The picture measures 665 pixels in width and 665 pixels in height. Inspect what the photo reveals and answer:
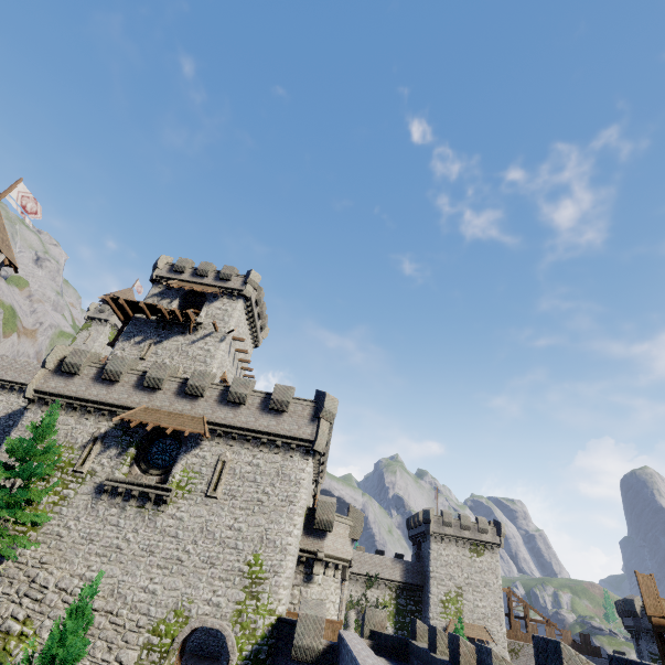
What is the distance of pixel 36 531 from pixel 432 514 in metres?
46.0

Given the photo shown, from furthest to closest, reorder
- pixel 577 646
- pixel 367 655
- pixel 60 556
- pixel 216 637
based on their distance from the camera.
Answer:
pixel 577 646, pixel 216 637, pixel 60 556, pixel 367 655

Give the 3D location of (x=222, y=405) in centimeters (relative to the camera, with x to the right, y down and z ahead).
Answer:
(-766, 511, 2470)

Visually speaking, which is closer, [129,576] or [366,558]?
[129,576]

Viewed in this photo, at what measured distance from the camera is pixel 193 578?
63.8 feet

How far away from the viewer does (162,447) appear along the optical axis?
79.0ft

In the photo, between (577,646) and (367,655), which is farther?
(577,646)

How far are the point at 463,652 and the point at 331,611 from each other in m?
13.0

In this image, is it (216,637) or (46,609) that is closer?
(46,609)

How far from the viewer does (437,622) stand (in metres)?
44.2

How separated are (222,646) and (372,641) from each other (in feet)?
61.2

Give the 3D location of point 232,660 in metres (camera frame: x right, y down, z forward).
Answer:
(-4.95, 16.22, 17.57)

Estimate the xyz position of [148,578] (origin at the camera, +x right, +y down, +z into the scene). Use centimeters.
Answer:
(-997, 1336, 1934)

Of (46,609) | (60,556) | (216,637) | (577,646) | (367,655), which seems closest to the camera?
(367,655)

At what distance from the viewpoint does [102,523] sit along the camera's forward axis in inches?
814

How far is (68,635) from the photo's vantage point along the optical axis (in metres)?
12.2

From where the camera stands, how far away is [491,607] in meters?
45.3

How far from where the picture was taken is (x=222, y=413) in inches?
960

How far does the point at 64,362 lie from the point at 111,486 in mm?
9897

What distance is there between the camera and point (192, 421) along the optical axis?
23.6 meters

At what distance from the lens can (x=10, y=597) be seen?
1812 cm

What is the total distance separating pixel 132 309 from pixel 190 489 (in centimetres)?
2087

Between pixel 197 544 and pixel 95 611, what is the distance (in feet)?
17.3
